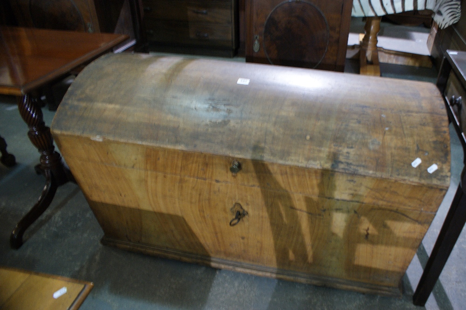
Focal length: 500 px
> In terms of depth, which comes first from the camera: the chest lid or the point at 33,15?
the chest lid
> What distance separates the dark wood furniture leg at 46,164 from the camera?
1.74 meters
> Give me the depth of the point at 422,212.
1.21 meters
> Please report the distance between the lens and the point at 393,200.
1.20 meters
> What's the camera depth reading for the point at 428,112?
1.23 meters
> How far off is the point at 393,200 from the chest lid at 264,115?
0.38 meters
